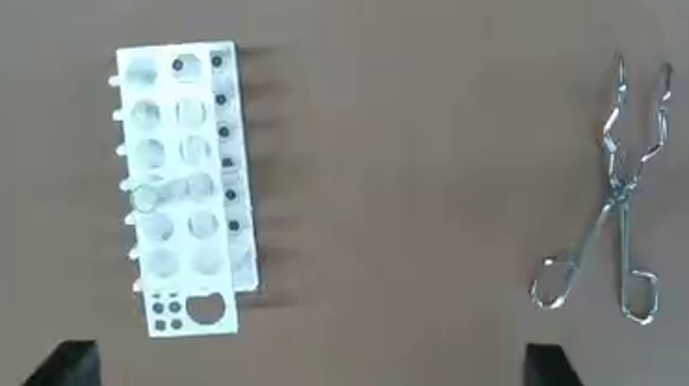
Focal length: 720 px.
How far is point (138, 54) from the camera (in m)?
0.529
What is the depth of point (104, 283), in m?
0.651
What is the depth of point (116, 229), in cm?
64.4
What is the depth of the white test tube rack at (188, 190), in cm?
54.7
